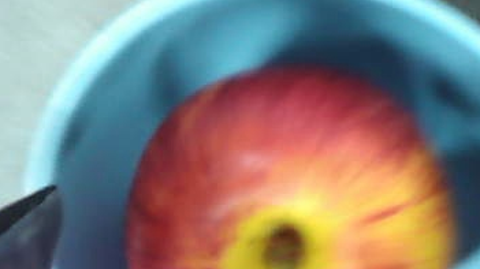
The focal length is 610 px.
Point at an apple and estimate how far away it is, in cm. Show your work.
Position in the image: (291, 224)
Edges: (128, 215), (455, 244)
Size in pixels = sqrt((455 - 128)^2 + (244 - 215)^2) = 328 px
Actual size ≈ 6.9 cm
Depth = focal length * actual size / size in pixels = 610 * 6.9 / 328 = 12.8 cm
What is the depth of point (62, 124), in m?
0.14
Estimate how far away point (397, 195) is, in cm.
12.0
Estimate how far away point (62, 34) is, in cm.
19.7
